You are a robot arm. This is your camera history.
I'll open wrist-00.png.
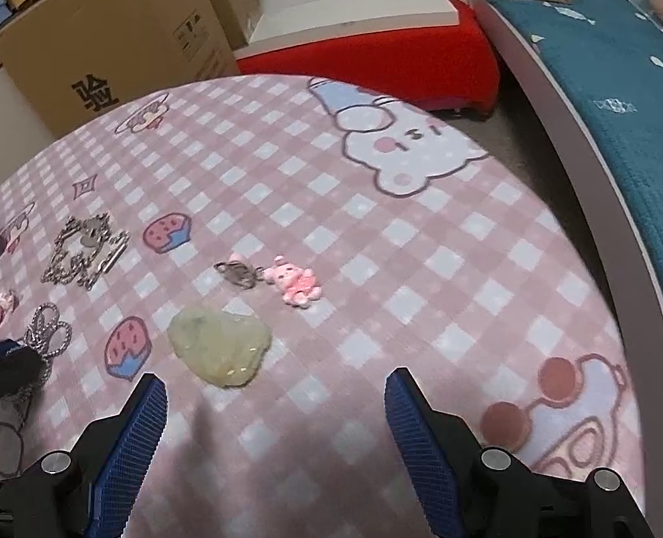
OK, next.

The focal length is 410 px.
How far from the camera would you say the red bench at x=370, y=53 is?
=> 1.062m
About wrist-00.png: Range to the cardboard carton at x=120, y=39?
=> 0.668m
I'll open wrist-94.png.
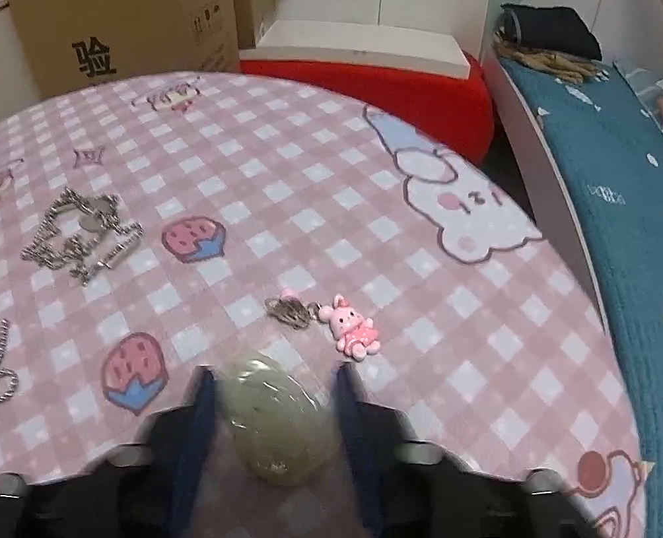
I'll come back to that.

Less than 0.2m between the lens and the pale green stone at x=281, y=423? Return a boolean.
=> true
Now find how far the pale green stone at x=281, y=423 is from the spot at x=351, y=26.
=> 1.416m
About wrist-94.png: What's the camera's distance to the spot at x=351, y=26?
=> 1.223m
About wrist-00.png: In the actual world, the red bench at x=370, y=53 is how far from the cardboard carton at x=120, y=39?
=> 0.688m
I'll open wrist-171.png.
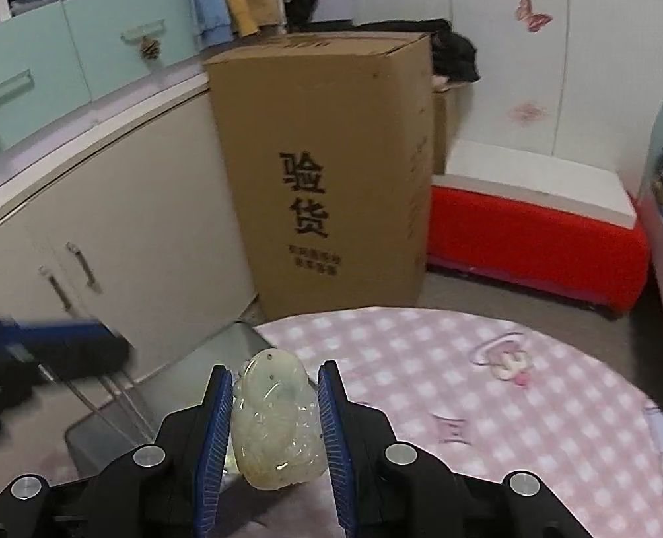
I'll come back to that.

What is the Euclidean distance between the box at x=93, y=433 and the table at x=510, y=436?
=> 0.276m
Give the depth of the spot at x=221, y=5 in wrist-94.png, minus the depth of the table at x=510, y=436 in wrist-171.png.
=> 0.563m
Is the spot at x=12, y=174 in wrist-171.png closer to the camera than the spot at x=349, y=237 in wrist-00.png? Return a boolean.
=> false
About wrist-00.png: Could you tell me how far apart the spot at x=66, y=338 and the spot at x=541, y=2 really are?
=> 1.323m
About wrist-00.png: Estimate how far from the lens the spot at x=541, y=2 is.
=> 0.884m
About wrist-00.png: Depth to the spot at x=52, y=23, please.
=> 0.598m
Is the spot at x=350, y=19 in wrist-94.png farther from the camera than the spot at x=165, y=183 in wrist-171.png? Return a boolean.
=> true
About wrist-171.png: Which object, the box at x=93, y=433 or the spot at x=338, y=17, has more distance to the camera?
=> the spot at x=338, y=17
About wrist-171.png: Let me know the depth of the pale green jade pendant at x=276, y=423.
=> 0.112m
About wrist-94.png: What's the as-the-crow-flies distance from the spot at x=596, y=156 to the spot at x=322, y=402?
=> 0.931m
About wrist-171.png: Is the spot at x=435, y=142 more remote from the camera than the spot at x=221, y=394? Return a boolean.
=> true
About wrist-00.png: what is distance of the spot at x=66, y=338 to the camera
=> 0.175m
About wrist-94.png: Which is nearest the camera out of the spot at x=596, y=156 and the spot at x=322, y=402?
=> the spot at x=322, y=402
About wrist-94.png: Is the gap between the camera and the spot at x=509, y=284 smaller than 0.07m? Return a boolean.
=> false
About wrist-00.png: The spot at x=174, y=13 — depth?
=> 0.727m
